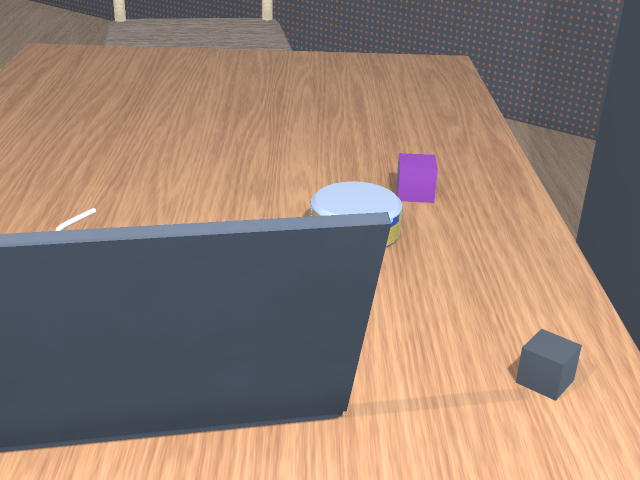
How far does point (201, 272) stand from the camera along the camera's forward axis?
16.49 inches

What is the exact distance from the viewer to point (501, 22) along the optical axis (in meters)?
2.827

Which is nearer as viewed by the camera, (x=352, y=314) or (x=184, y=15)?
(x=352, y=314)

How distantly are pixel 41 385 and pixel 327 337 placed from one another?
16.4cm

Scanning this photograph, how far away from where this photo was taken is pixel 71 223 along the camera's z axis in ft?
2.576

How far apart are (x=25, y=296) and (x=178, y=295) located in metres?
0.074

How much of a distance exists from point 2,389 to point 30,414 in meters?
0.032

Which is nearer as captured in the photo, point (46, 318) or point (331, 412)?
point (46, 318)

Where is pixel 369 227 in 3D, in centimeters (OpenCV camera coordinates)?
(2.4, -0.6, 41.3)

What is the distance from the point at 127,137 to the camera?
0.983m

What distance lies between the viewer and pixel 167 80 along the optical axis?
3.849 feet

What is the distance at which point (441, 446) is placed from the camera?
0.538 metres

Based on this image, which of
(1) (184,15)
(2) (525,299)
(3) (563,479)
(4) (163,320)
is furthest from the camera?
(1) (184,15)

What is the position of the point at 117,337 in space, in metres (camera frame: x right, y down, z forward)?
(-0.108, 0.052, 0.449)

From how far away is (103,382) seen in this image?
1.574ft

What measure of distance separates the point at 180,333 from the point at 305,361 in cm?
8.2

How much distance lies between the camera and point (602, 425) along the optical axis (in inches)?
22.07
